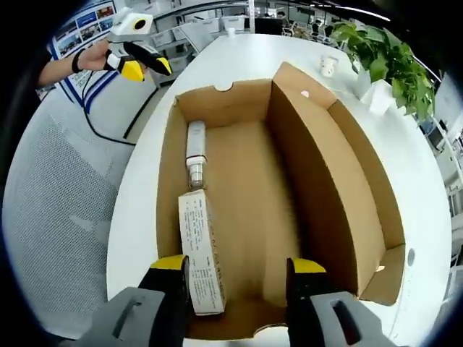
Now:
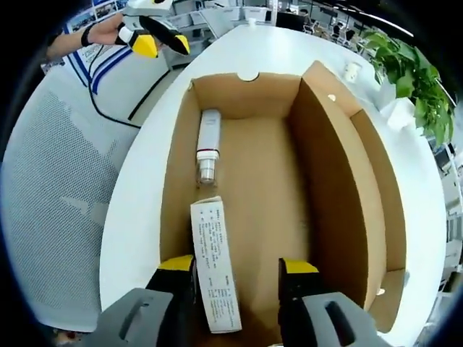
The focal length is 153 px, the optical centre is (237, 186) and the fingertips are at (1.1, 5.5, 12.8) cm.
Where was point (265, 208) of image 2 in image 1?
[252, 202]
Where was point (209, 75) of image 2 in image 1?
[190, 90]
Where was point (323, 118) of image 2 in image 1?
[294, 115]
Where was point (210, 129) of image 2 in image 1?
[196, 138]
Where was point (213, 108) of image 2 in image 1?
[197, 120]
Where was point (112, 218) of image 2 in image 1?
[115, 234]
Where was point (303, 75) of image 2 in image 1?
[273, 78]
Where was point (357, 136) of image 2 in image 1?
[335, 127]
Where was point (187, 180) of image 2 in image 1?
[179, 184]
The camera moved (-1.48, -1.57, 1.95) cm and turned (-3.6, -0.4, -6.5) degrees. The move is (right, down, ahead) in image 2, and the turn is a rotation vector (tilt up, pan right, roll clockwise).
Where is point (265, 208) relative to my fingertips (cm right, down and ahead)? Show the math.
Match in image 1: (252, 202)
Lens distortion: small
Corrected for the turn = (252, 202) rotated by (3.6, 0.4, 6.5) degrees = (252, 194)
Parallax in y = 194 − 208 = -14 px
Pixels from centre = 194 − 186 = 8 px
Depth = (focal length × move down − pixels from centre × move ahead) ÷ parallax = (153 × (-1.57) − 8 × 1.95) ÷ (-14) = (-240.21 − 15.6) ÷ (-14) = -255.81 ÷ (-14) = 18.3 cm
Right of the camera = (x − centre x) × depth ÷ focal length = (265 − 237) × 18.3 ÷ 153 = 3.3 cm
Down from the camera = (y − centre y) × depth ÷ focal length = (208 − 186) × 18.3 ÷ 153 = 2.6 cm
Offset = (right, down, depth) − fingertips = (3.3, 2.6, 18.3) − (1.1, 5.5, 12.8) = (2.2, -2.9, 5.5) cm
Between the fingers? no
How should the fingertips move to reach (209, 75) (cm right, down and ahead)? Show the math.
Match in image 1: (190, 90)
Lens distortion: too large to triangulate
Depth by eye ≈ 15.9 cm
Right of the camera ≈ -3.7 cm
Down from the camera ≈ -14.5 cm
Offset = (right, down, depth) − fingertips = (-3.7, -14.5, 15.9) − (1.1, 5.5, 12.8) = (-4.8, -20.0, 3.1) cm
Between the fingers? no
